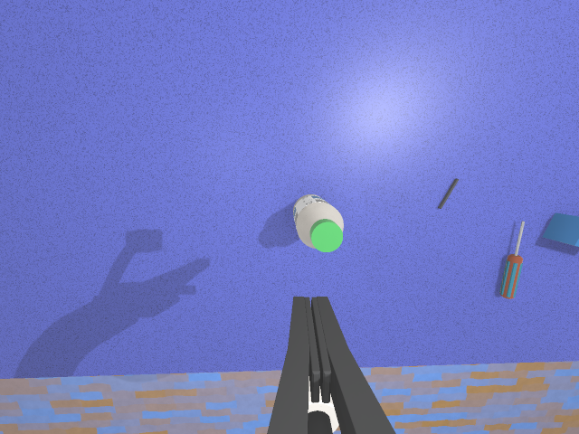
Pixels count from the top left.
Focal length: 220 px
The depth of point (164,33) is 268 mm.
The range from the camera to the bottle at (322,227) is 201 mm.
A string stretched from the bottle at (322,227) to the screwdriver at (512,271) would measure 357 mm.
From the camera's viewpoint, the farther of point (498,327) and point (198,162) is point (498,327).
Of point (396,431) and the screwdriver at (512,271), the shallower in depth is the screwdriver at (512,271).
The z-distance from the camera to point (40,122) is 285 mm.
